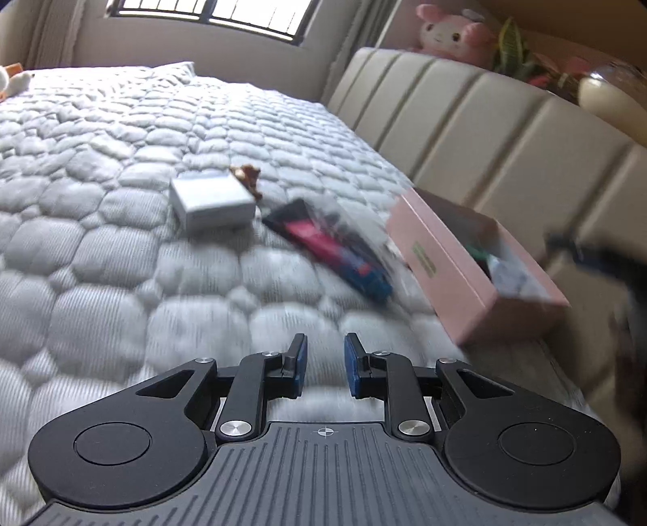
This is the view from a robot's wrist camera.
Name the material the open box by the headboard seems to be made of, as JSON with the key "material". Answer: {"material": "cardboard"}
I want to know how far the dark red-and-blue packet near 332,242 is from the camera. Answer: 288 mm.
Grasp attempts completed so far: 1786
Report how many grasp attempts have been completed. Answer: So far, 1786 grasp attempts have been completed.
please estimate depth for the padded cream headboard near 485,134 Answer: 476 mm.
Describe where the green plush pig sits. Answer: The plush pig is pink, not green, and it sits up behind the top of the headboard.
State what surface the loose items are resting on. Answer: a quilted mattress on a bed
